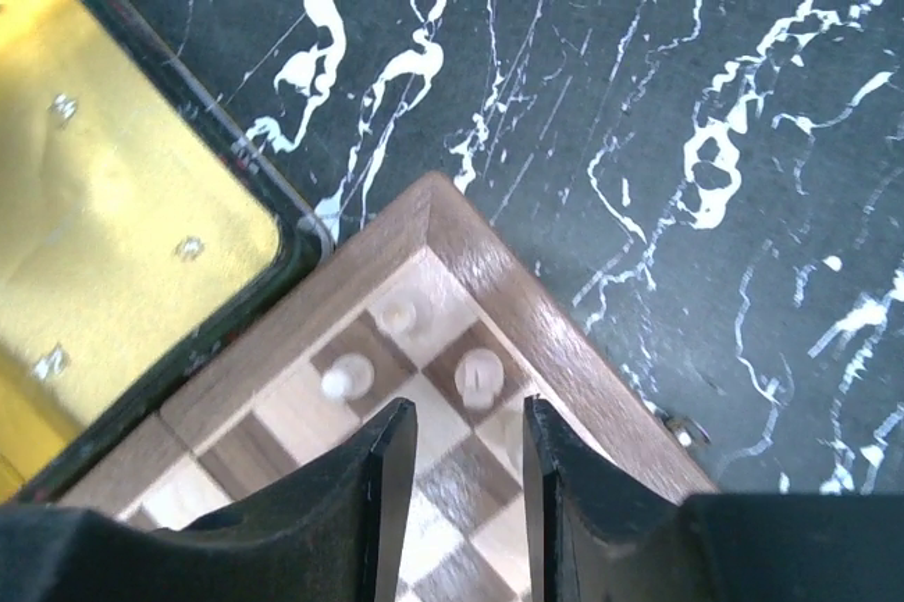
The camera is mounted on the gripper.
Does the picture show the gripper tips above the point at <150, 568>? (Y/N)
Y
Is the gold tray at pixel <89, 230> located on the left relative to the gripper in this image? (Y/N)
Y
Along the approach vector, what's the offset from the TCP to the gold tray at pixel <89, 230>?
4.5 inches
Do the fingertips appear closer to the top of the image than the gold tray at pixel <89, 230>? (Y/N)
N
